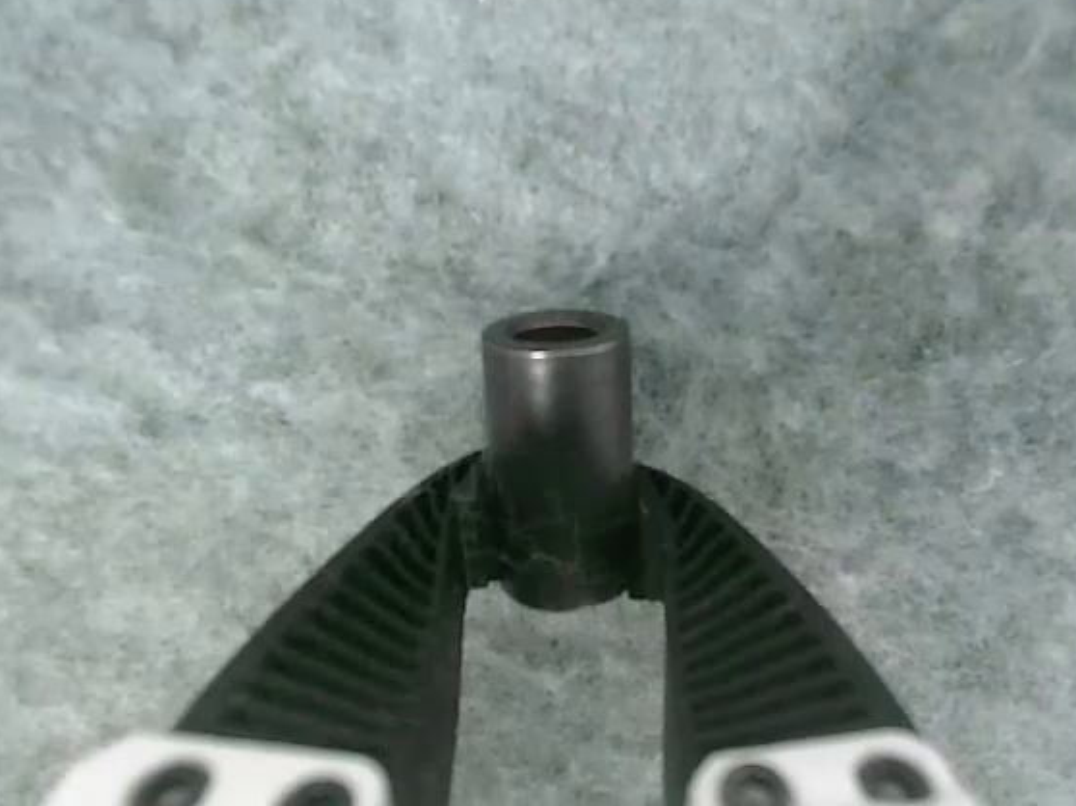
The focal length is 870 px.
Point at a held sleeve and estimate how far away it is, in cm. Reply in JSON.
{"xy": [558, 440], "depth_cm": 10.5}
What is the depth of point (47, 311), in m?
0.118
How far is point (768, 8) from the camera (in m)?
0.118
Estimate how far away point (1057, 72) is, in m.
0.122
